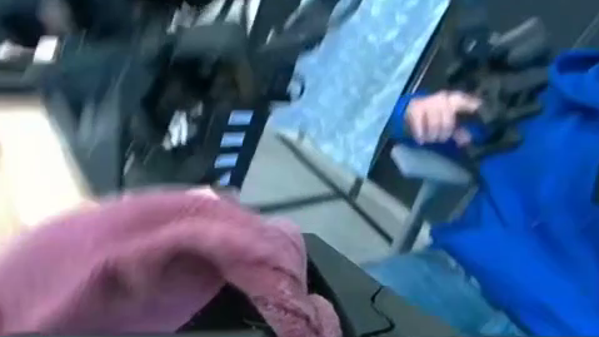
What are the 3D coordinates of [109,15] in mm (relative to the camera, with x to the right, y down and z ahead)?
(-94, -75, 194)

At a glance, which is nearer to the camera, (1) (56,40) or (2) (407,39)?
(1) (56,40)

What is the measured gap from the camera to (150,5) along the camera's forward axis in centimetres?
27.8

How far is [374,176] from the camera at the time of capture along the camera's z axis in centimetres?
182.0

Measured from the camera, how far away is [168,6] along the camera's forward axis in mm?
279

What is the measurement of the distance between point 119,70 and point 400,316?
7.39 inches

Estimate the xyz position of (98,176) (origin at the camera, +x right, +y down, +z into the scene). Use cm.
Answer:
(-9.9, 0.4, 19.1)

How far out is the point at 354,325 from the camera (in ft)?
0.205

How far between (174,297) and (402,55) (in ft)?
5.418

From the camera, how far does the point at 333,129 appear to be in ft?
6.158

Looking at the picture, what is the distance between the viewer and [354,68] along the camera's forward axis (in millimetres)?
1754

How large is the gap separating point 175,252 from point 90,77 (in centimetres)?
16.0

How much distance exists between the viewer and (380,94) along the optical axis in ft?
5.548

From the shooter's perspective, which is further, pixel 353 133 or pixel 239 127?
pixel 353 133

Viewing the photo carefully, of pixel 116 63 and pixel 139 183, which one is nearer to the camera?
pixel 116 63

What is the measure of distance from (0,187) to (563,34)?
4.630ft

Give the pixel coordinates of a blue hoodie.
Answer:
[537,206]

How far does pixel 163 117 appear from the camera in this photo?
0.885 feet
